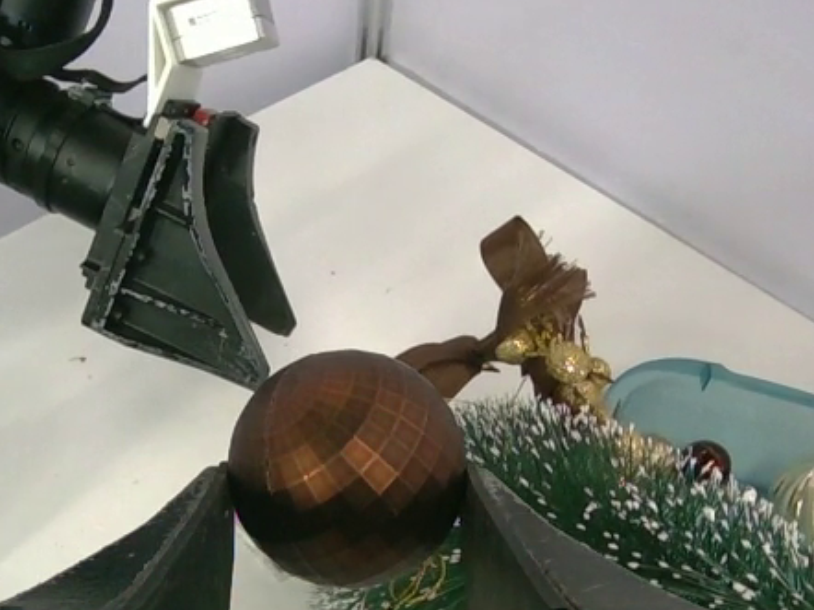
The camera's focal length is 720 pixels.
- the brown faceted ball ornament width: 4.6 centimetres
